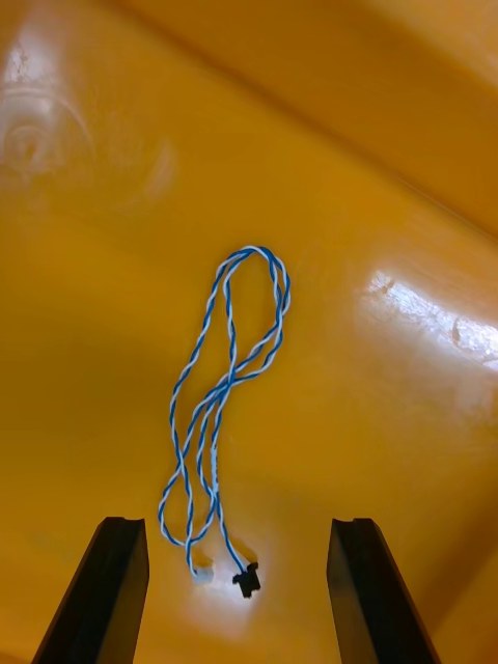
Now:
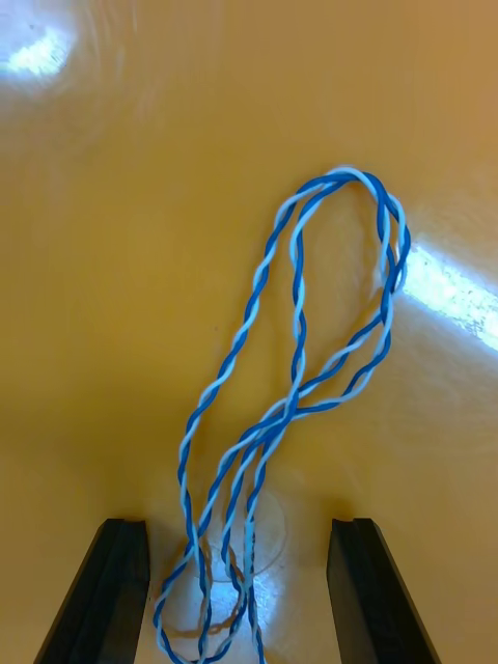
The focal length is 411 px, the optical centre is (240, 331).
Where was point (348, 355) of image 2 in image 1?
[262, 346]
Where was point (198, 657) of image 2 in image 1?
[186, 538]
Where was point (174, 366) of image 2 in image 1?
[164, 356]
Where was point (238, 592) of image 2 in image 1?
[209, 496]
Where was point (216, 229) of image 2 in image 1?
[183, 280]
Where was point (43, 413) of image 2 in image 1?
[90, 387]
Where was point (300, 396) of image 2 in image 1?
[236, 371]
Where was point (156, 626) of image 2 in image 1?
[160, 520]
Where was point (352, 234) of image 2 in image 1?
[258, 280]
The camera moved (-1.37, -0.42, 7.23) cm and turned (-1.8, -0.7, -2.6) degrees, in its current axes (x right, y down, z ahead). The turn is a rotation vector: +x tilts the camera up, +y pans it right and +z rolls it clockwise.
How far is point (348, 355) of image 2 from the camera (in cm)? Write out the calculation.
In image 1: (262, 346)
Lens distortion: small
Without the rotation = (262, 346) rotated by (1.8, 0.7, 2.6) degrees = (267, 334)
Shift in x = 267 - 348 = -81 px
Pixels from centre = 267 - 240 = 27 px
Depth = (focal length * move right - pixels from centre * move ahead) / shift = (411 * (-1.37) - 27 * 7.23) / (-81) = (-563.07 - 195.21) / (-81) = -758.28 / (-81) = 9.4 cm
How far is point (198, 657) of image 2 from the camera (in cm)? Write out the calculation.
In image 1: (186, 538)
Lens distortion: too large to triangulate
Estimated depth ≈ 11.3 cm
